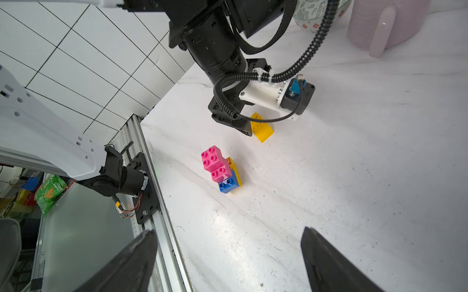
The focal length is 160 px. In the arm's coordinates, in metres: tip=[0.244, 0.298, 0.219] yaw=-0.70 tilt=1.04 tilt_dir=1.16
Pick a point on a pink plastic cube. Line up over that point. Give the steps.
Pink plastic cube: pixel (221, 173)
Where the gripper would land: (284, 242)
Offset right in the image ≈ -0.082 m
Offset up in the image ≈ 0.098 m
Image right, in the arm's axes = (cos(yaw), sin(yaw)) = (cos(-0.70), sin(-0.70)) = (0.765, -0.644)
Image up, in the arm's axes = (-sin(yaw), cos(yaw)) = (0.644, 0.765)
Move = offset right × image right + offset up × image up = -0.082 × (0.765, -0.644) + 0.098 × (0.644, 0.765) = (0.000, 0.128) m
New position = tip + move = (0.244, 0.298) + (0.000, 0.128) = (0.244, 0.426) m
Length of the move = √(0.000² + 0.128²) = 0.128 m
Already lined up (within 0.02 m)? 0.128 ≥ 0.02, so no
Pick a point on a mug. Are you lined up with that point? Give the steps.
Mug: pixel (385, 21)
Where the gripper would land: (284, 242)
Offset right in the image ≈ 0.195 m
Offset up in the image ≈ 0.259 m
Image right, in the arm's axes = (cos(yaw), sin(yaw)) = (cos(-0.70), sin(-0.70)) = (0.765, -0.644)
Image up, in the arm's axes = (-sin(yaw), cos(yaw)) = (0.644, 0.765)
Move = offset right × image right + offset up × image up = 0.195 × (0.765, -0.644) + 0.259 × (0.644, 0.765) = (0.316, 0.073) m
New position = tip + move = (0.244, 0.298) + (0.316, 0.073) = (0.560, 0.371) m
Length of the move = √(0.316² + 0.073²) = 0.324 m
Lined up (within 0.02 m)? 0.324 ≥ 0.02, so no
